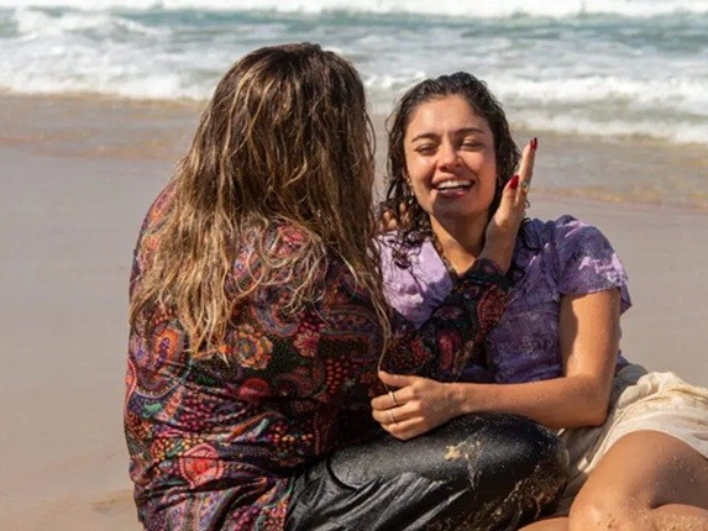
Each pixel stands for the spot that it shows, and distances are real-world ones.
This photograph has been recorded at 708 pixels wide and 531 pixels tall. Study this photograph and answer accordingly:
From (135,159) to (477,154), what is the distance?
222 inches

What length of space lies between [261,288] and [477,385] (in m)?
0.63

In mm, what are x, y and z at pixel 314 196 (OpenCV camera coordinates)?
(-85, -148, 3343)

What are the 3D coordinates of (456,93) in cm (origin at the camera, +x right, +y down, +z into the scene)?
(27, -46, 408)

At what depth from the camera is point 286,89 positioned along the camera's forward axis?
131 inches

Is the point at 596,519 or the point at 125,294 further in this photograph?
the point at 125,294

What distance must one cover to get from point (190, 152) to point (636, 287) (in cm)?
352

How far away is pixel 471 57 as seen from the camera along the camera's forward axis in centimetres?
1510

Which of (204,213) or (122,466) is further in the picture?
(122,466)

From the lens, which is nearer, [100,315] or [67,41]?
[100,315]

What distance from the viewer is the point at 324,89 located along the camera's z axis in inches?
131

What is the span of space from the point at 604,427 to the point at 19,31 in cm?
1578

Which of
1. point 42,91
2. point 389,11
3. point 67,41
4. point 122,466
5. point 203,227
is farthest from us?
point 389,11

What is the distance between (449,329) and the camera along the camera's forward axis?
11.4ft

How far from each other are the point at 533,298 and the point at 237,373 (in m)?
0.96

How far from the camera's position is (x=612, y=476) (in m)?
3.54

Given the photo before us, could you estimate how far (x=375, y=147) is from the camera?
3.53 meters

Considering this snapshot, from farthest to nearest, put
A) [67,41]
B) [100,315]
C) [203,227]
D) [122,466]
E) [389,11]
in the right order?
[389,11]
[67,41]
[100,315]
[122,466]
[203,227]

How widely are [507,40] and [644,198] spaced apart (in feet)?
28.5

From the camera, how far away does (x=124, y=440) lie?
489 centimetres

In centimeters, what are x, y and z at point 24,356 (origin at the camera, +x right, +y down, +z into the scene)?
(-119, 33, 563)

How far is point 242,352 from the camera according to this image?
3315 millimetres

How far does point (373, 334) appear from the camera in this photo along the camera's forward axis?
10.9 ft
